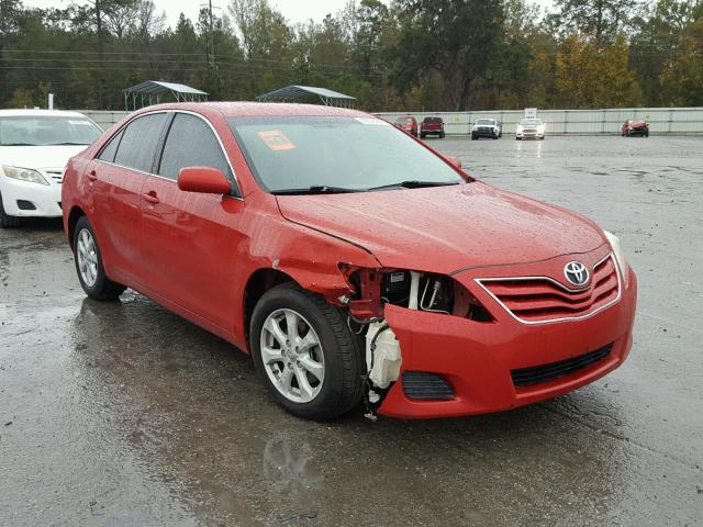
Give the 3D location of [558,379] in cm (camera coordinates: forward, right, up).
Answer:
(330, 97, -55)

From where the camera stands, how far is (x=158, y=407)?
3793mm

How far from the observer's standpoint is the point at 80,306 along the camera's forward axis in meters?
5.73

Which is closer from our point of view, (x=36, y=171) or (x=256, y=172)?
(x=256, y=172)

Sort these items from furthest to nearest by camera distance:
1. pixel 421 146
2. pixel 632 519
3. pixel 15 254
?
pixel 15 254 → pixel 421 146 → pixel 632 519

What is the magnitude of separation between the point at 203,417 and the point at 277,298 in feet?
2.49

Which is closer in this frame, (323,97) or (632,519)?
(632,519)

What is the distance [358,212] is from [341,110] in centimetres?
172

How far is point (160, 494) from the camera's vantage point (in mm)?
2951

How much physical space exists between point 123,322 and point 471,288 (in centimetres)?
320

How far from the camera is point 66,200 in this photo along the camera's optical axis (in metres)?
6.04

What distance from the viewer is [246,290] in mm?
3791

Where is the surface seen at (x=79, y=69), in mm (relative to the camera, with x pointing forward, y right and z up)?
(73188, -28320, 20196)

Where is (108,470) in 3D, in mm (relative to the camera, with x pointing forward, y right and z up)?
(3146, -1090, -927)

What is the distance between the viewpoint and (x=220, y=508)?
2.84 m

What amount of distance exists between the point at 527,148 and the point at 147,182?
1145 inches

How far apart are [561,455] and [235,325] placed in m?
1.83

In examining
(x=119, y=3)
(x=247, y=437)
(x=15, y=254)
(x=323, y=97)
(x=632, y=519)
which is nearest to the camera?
(x=632, y=519)

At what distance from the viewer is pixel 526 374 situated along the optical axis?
318cm

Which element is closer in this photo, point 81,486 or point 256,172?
point 81,486

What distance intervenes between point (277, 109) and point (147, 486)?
2.66m

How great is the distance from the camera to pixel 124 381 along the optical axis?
416 centimetres

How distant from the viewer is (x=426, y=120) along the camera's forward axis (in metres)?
49.4
